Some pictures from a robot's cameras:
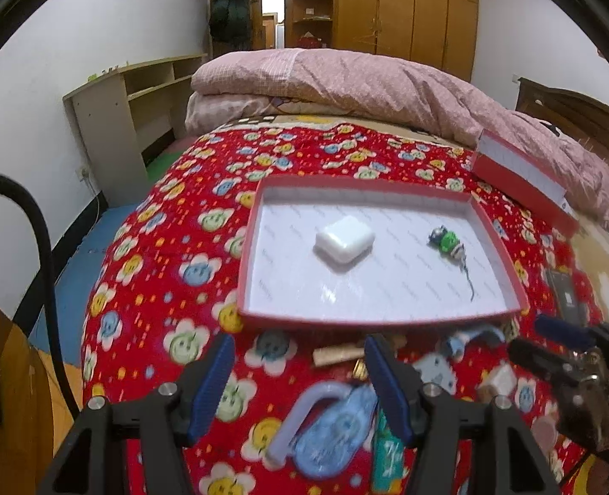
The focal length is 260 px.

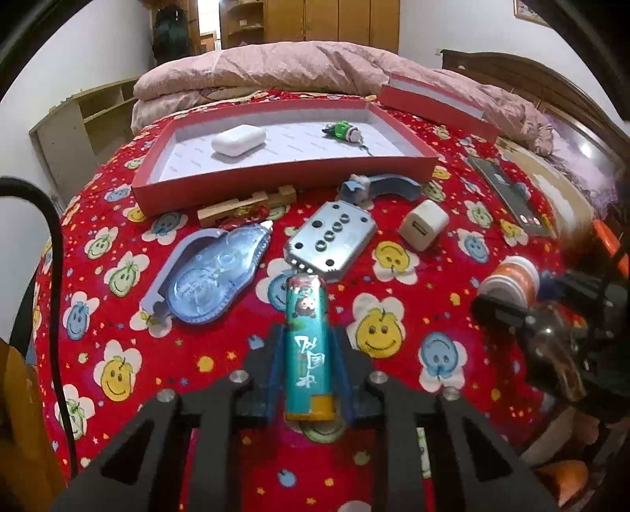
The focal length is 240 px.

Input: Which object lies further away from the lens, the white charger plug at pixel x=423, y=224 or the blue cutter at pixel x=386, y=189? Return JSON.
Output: {"answer": "blue cutter"}
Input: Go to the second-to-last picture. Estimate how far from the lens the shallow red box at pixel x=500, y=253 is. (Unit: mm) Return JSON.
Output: {"answer_mm": 240}
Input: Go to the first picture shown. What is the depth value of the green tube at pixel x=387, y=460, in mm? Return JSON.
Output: {"answer_mm": 127}
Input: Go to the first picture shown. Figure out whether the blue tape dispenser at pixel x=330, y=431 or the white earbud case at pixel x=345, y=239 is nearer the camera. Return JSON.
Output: {"answer": "blue tape dispenser"}
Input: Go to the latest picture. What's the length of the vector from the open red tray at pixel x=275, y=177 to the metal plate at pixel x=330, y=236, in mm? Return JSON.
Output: {"answer_mm": 64}
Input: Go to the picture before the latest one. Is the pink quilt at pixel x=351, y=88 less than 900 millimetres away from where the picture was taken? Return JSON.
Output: {"answer": true}
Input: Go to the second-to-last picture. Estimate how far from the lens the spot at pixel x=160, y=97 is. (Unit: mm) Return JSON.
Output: {"answer_mm": 1502}
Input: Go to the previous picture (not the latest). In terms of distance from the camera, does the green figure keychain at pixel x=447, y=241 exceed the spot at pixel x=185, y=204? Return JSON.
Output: {"answer": false}
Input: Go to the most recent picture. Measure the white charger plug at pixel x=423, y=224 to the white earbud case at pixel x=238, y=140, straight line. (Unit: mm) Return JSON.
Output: {"answer_mm": 190}
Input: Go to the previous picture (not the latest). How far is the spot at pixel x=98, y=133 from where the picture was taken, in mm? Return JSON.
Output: {"answer_mm": 898}
